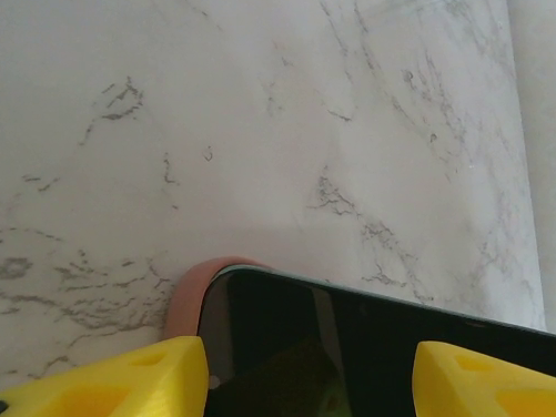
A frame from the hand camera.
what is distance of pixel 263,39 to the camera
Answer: 15.1 centimetres
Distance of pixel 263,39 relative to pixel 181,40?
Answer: 3.8 centimetres
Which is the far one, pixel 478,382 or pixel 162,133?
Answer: Pixel 162,133
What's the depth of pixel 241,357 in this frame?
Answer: 10.4 centimetres
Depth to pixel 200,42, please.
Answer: 12.8 centimetres
